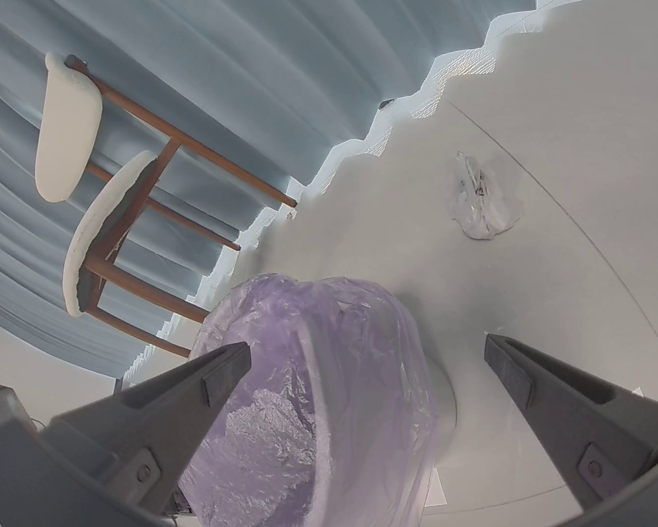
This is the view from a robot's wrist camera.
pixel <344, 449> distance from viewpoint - 12 centimeters
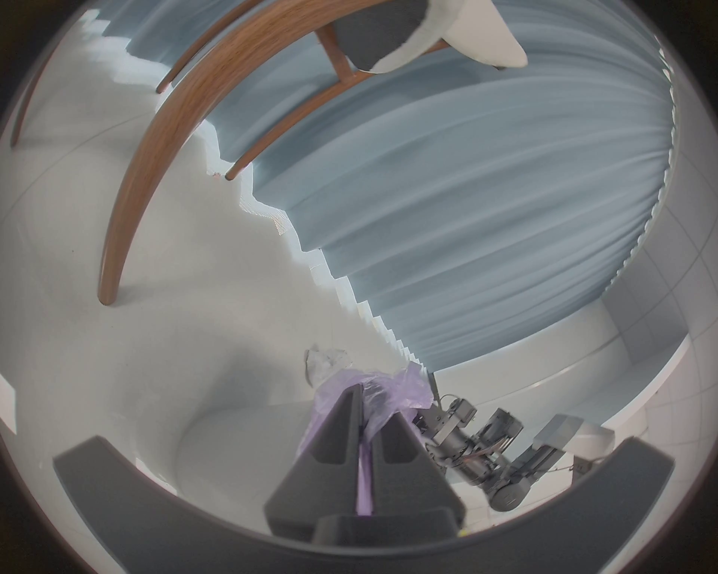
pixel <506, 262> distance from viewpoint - 83 centimeters
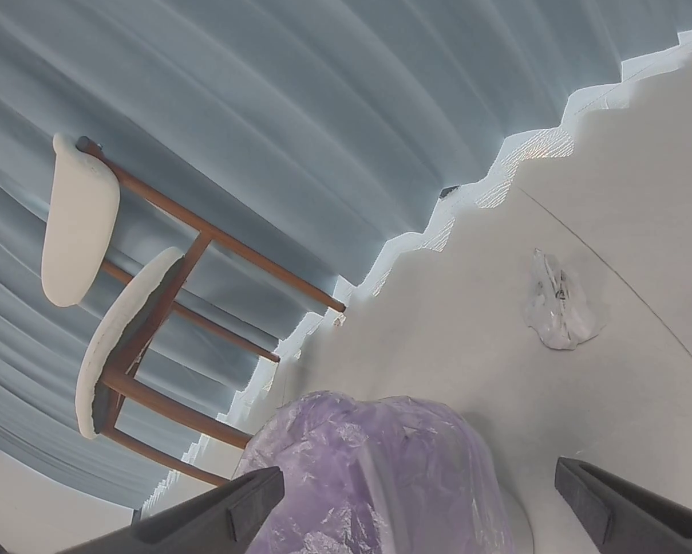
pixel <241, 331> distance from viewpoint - 93 centimeters
